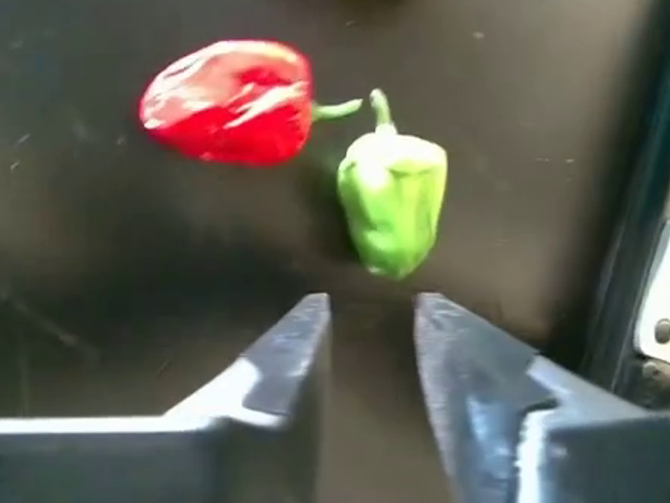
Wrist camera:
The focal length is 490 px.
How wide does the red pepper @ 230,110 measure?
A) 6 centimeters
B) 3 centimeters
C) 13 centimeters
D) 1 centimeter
B)
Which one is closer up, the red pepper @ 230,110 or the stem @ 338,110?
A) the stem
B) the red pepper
B)
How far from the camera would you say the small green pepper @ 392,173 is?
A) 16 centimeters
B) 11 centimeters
B)
